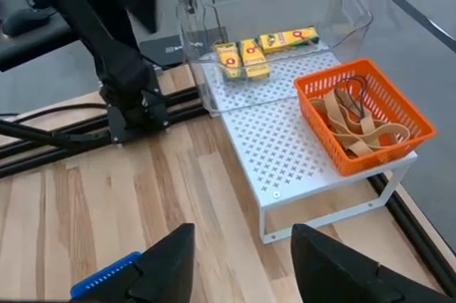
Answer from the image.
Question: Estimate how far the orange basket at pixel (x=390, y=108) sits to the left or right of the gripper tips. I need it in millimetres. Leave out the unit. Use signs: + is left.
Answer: -223

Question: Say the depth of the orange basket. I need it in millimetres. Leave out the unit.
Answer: 427

